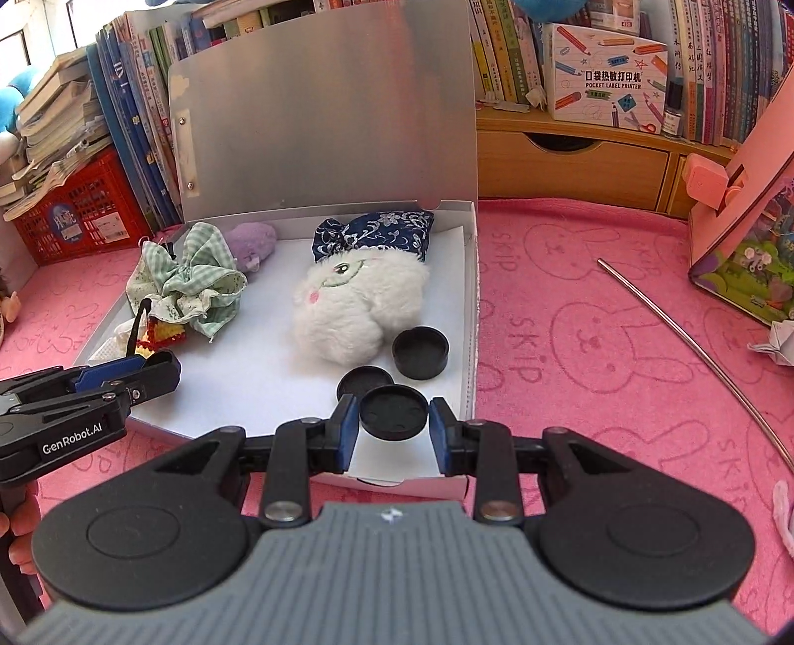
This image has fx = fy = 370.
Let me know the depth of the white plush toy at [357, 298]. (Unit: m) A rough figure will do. Somewhere near 0.22 m.
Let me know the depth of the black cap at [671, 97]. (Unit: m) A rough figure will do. Somewhere near 0.23 m.
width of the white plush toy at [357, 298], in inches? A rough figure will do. Approximately 3 in.
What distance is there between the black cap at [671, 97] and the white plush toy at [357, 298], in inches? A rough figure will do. ~14 in
